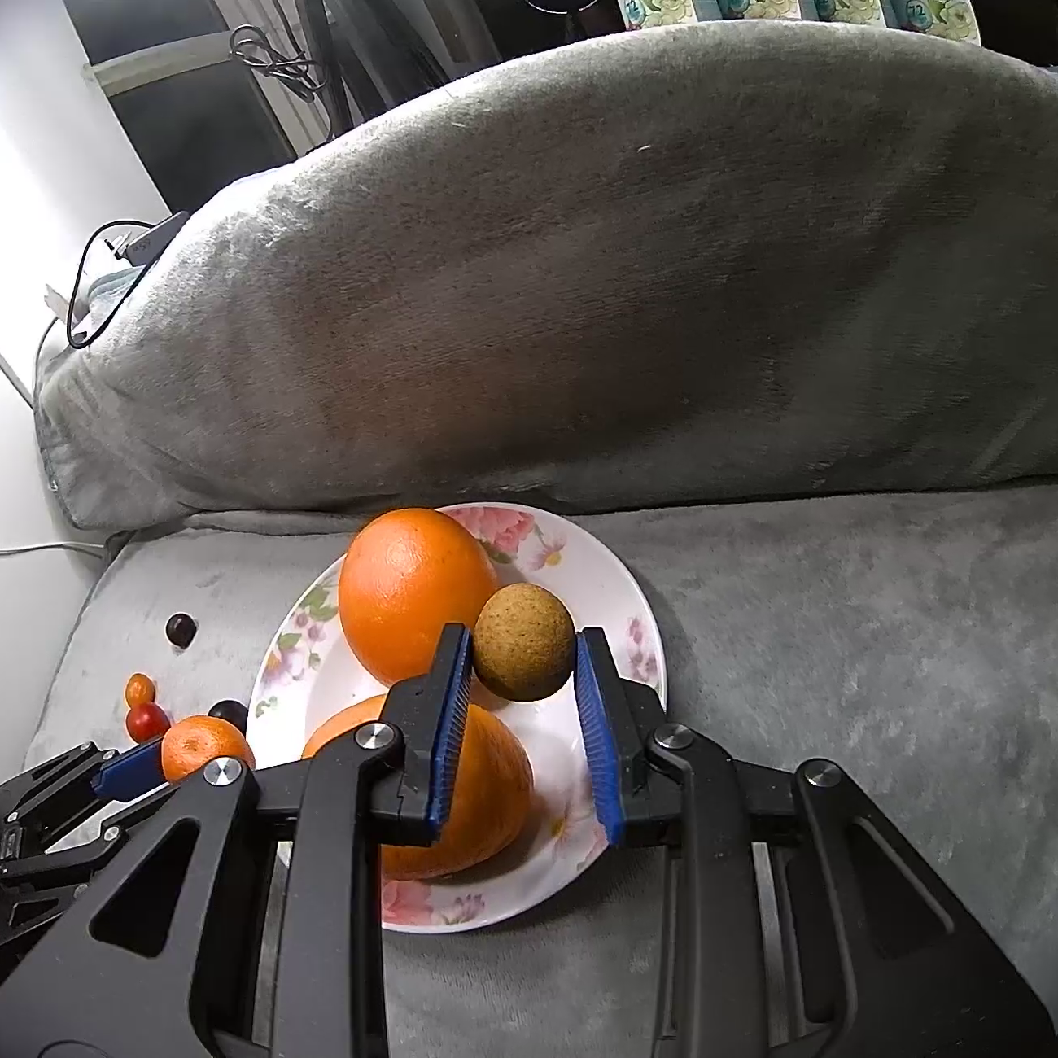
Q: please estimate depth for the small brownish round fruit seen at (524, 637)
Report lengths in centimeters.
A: approximately 11.2 centimeters
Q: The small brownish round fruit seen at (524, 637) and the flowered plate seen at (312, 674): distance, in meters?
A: approximately 0.148 meters
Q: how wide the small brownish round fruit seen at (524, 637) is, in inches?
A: approximately 0.9 inches
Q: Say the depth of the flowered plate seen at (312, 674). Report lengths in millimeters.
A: approximately 213 millimeters
